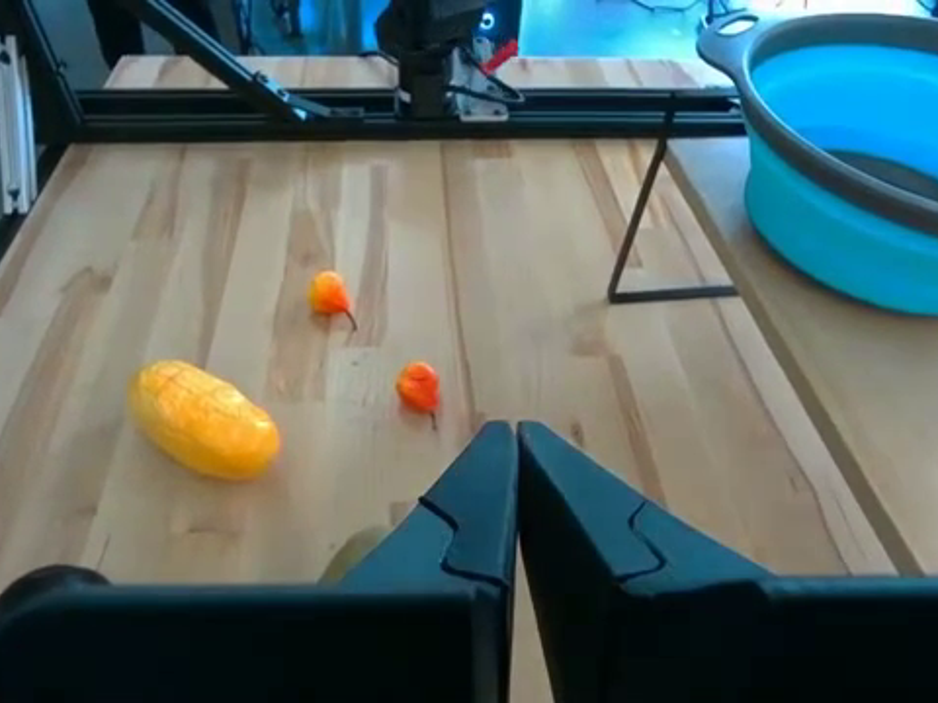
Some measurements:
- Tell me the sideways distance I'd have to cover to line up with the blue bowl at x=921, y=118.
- right by 10.0 in
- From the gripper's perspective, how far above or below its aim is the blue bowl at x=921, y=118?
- up by 2.0 in
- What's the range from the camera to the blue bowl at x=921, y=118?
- 14.5 in
